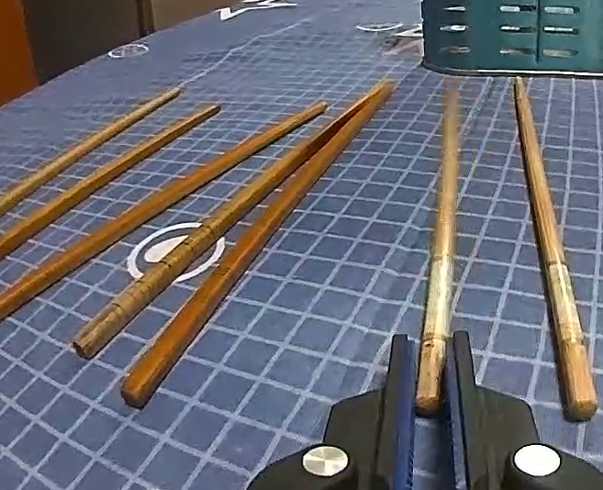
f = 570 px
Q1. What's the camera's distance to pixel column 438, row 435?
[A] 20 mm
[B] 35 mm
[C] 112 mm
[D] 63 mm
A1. C

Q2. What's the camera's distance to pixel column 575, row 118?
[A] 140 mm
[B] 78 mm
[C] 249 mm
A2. C

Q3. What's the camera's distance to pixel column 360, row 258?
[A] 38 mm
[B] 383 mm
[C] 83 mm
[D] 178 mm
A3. D

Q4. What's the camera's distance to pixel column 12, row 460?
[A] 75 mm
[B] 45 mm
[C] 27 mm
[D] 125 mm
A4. D

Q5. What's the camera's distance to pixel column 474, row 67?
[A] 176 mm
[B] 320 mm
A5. B

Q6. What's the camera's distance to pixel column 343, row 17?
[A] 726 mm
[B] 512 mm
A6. B

